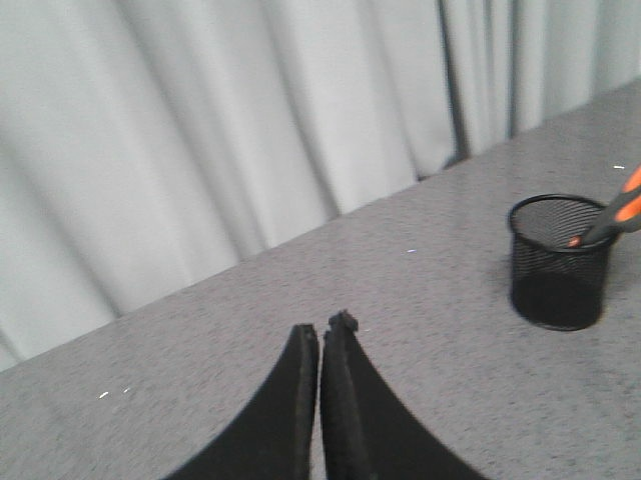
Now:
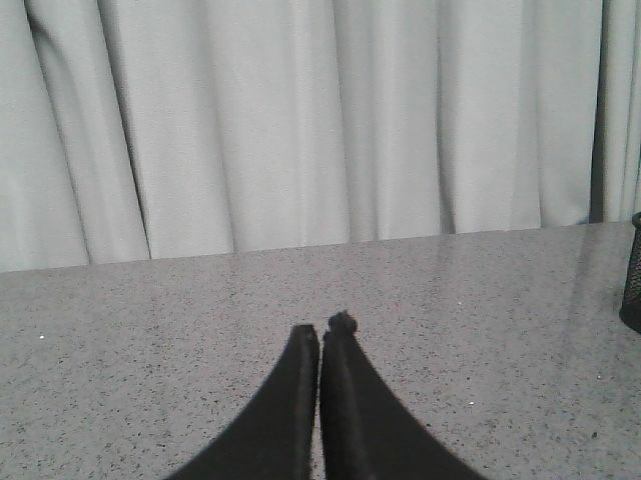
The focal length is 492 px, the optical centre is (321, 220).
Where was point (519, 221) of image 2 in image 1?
[395, 182]
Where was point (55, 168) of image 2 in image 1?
out of view
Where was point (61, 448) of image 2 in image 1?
out of view
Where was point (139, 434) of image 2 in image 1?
out of view
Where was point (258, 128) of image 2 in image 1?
[91, 181]
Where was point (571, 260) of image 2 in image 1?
[452, 224]
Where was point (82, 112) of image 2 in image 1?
out of view
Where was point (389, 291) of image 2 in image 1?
hidden
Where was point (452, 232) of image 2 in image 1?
[336, 213]
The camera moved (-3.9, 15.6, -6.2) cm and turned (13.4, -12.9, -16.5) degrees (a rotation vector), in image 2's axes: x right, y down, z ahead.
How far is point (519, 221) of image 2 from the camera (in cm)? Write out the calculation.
Match in image 1: (395, 182)
Lens distortion: small
Without the rotation = (395, 182) rotated by (-13.4, 12.9, 16.5) degrees = (507, 339)
Parallax in y = 339 - 221 = 118 px
Pixels from centre = 339 - 220 = 119 px
Depth = (focal length * move down - pixels from centre * move ahead) / parallax = (492 * 15.6 - 119 * (-6.2)) / 118 = (7675.2 - (-737.8)) / 118 = 8413 / 118 = 71.3 cm
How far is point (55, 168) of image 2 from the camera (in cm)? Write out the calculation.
Match in image 1: out of view, so can't triangulate
Depth by eye ≈ 58.8 cm
